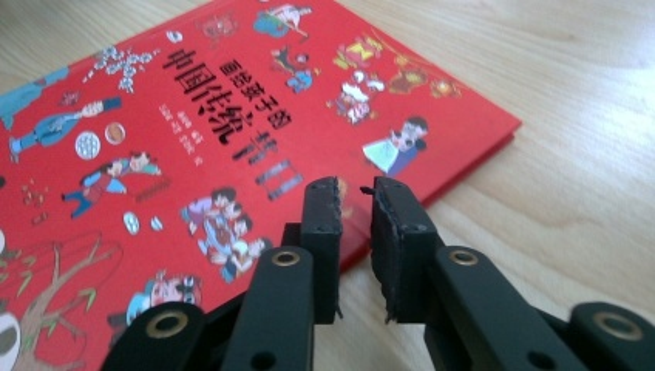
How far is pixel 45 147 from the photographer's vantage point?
0.147m

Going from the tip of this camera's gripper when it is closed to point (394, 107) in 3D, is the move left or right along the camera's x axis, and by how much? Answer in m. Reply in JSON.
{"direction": "right", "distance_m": 0.020}

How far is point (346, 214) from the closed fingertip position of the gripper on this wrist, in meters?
0.007

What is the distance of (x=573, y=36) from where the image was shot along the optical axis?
17.3cm

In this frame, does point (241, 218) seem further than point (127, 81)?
No

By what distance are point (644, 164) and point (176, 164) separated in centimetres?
18.5

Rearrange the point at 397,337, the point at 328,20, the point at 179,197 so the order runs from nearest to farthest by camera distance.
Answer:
the point at 397,337 → the point at 179,197 → the point at 328,20

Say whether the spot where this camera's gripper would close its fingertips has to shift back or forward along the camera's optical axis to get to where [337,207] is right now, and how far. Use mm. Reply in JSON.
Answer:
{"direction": "back", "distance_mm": 30}

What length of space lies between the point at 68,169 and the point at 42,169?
1.2 cm

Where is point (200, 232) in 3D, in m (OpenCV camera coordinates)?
(-0.045, 0.017, 0.118)

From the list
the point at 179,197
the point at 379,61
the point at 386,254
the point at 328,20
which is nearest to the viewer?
the point at 386,254

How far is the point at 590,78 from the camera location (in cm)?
15.7

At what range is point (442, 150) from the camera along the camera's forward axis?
0.129 m

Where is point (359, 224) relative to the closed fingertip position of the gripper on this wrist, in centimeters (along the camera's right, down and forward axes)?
(0.2, 0.7, 0.3)

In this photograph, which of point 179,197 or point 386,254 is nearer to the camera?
point 386,254

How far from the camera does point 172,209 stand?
0.407ft

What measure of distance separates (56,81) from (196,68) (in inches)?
2.98

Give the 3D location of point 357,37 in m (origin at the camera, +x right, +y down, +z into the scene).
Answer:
(0.016, -0.075, 0.170)

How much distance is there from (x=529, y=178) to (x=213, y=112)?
0.134m

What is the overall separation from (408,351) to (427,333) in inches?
1.45

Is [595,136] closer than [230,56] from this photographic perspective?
Yes

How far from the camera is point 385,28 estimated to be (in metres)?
0.190

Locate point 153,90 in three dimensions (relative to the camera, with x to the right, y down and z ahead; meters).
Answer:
(-0.083, -0.046, 0.161)

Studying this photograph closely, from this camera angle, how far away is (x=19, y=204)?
0.131 m

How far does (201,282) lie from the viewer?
0.109 metres

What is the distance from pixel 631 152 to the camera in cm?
13.4
